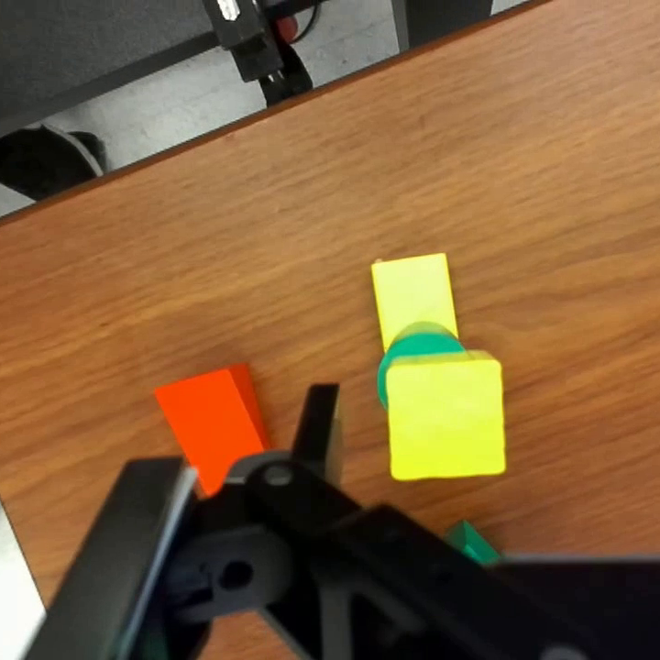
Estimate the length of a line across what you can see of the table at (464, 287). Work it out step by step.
True size ≈ 20.9 cm
Endpoints: (454, 36), (474, 523)
Size in the image = √((474 − 454)² + (523 − 36)²) = 487 px
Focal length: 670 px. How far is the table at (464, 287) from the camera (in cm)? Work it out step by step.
Depth = focal length × true size ÷ size in the image = 670 × 20.9 ÷ 487 = 28.8 cm
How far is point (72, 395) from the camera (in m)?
0.297
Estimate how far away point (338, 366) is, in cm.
29.4
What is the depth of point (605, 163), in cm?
28.4
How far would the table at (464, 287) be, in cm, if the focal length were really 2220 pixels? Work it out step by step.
Depth = focal length × true size ÷ size in the image = 2220 × 20.9 ÷ 487 = 95.3 cm
